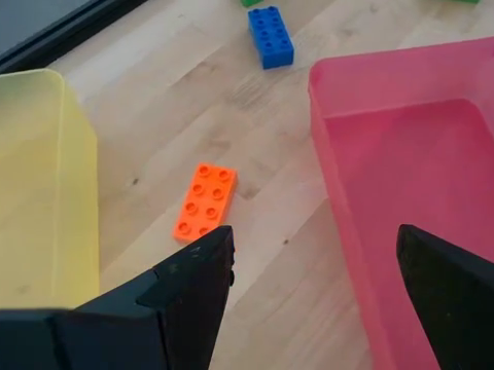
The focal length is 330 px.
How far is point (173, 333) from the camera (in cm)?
6.5
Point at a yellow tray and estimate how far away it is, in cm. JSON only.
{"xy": [13, 185], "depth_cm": 27.7}
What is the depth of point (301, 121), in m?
0.311
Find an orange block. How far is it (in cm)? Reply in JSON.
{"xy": [205, 201], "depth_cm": 25.5}
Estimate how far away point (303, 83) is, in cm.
33.0
